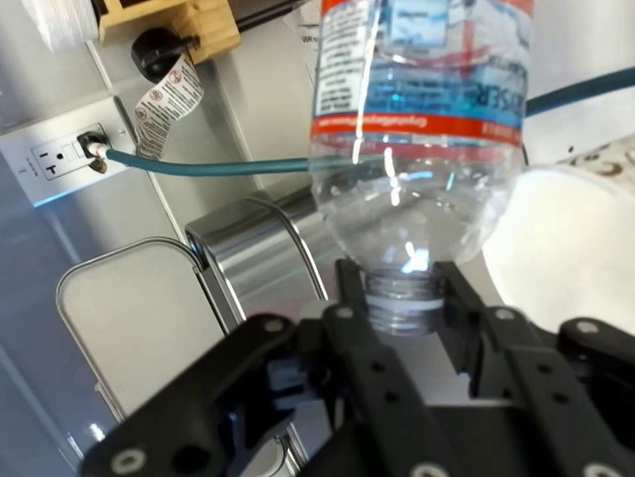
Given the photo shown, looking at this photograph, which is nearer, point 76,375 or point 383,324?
point 383,324

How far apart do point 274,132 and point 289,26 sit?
107 millimetres

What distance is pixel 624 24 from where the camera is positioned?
22.9cm

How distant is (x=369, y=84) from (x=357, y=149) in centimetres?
1.9

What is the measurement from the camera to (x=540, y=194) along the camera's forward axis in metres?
0.172

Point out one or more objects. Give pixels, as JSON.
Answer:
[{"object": "clear plastic bottle", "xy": [418, 126]}]

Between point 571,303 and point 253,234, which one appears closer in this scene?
point 571,303

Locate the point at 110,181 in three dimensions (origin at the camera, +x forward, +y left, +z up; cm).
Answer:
(47.7, 20.5, 5.6)

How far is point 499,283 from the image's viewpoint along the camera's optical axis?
0.710 ft

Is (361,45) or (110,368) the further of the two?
(110,368)

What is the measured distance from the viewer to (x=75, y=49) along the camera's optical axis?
1.440ft

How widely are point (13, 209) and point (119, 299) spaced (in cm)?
18.4

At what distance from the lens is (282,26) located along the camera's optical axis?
0.491 m

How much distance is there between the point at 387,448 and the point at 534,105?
0.724ft

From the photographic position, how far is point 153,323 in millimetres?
358

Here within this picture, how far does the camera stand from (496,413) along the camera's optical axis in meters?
0.094

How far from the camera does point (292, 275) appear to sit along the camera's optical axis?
27.0 centimetres

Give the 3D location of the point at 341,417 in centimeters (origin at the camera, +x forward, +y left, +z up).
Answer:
(10.3, -0.5, -3.8)
